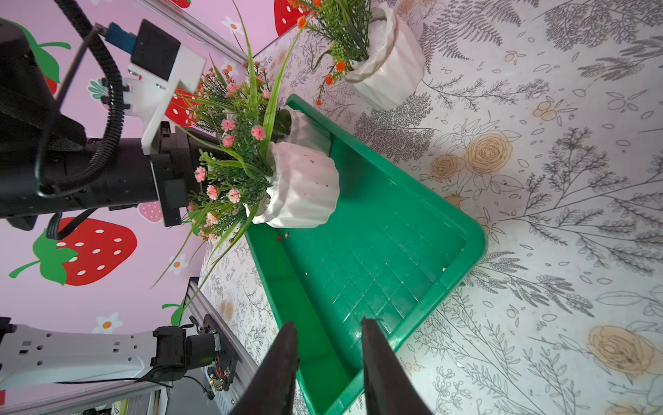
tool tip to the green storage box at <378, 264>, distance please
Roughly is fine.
21 cm
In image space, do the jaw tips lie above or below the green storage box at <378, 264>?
Below
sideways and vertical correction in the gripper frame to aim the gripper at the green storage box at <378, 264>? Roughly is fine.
Right by 6 cm; down by 11 cm
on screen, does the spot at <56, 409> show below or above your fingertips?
Below
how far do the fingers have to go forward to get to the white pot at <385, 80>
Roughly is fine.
25 cm
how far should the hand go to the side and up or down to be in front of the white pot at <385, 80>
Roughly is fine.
Right by 7 cm; up by 9 cm
